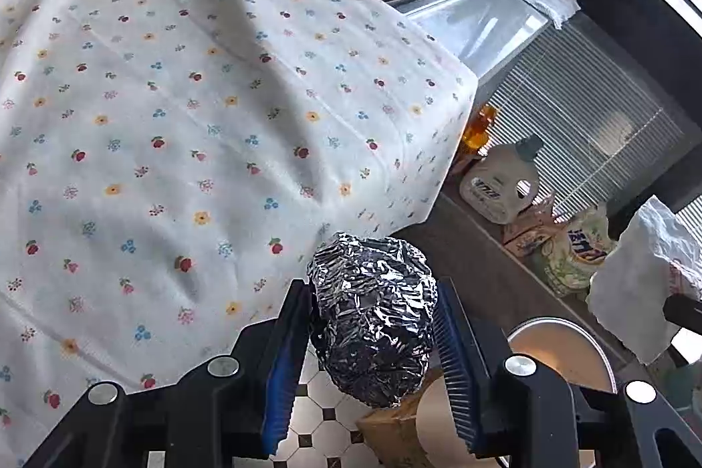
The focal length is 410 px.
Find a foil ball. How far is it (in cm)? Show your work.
Location: (373, 317)
Edges: (313, 316), (433, 327)
Apparent size = √((433 − 313)² + (327 − 316)²) = 121 px
Actual size ≈ 3.1 cm
Distance from the camera = focal length × actual size ÷ apparent size = 410 × 3.1 ÷ 121 = 10.5 cm
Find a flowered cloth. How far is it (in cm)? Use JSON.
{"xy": [156, 134], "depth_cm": 20.2}
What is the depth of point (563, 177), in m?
0.923
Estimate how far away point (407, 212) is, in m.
0.413
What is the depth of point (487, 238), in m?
0.998
